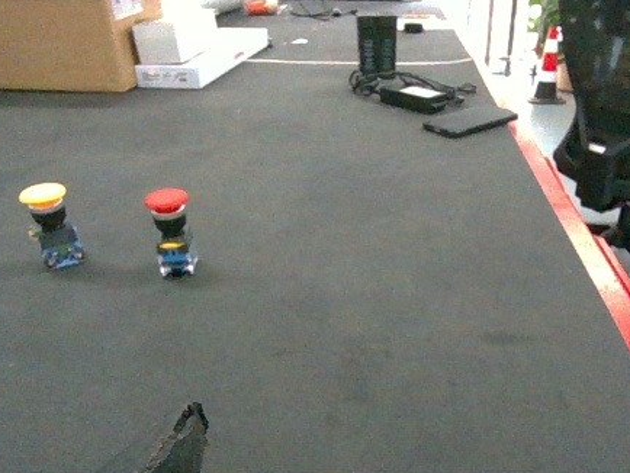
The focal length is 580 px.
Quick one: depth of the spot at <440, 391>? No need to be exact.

Approximately 42 cm.

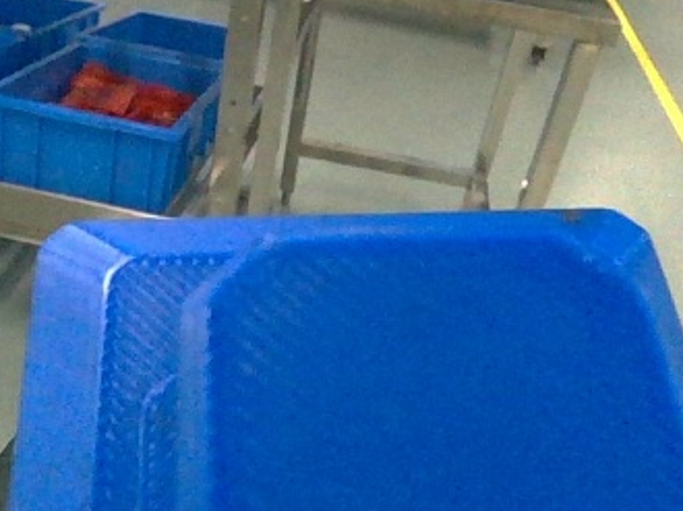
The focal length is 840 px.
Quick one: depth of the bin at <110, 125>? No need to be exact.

Approximately 132 cm.

